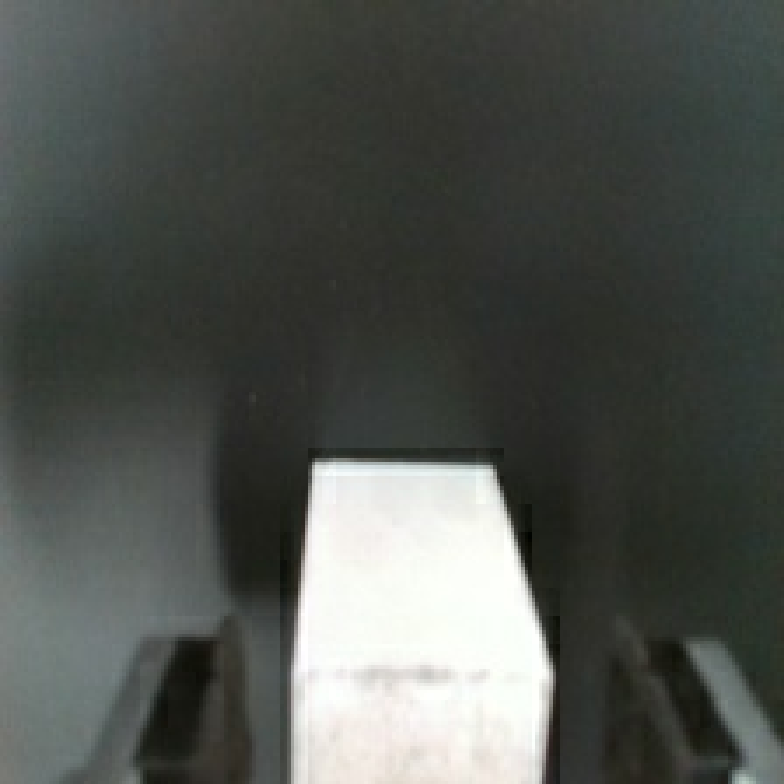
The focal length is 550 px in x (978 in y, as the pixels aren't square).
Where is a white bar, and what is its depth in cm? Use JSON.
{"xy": [421, 656], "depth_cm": 6.8}
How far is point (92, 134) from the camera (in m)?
0.08
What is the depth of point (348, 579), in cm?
7.6
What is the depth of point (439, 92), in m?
0.08
